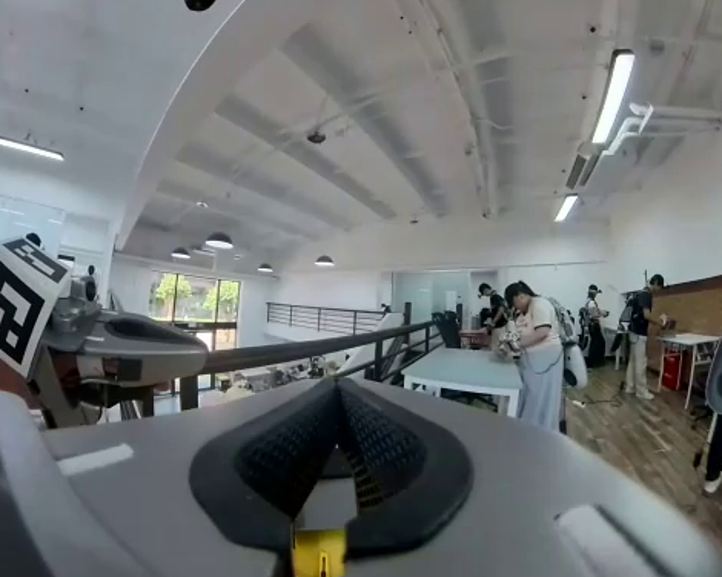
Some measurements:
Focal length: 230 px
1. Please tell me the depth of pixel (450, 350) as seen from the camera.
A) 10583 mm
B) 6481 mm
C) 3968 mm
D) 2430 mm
D) 2430 mm
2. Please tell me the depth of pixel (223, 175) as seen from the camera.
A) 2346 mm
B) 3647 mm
B) 3647 mm
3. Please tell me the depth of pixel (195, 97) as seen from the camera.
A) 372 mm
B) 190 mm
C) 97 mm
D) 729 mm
D) 729 mm
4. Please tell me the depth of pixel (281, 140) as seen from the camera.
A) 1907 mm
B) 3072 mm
B) 3072 mm
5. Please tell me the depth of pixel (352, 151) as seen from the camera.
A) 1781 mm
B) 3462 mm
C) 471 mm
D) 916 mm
B) 3462 mm
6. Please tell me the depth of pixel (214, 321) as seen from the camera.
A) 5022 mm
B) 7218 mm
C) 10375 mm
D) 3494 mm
B) 7218 mm
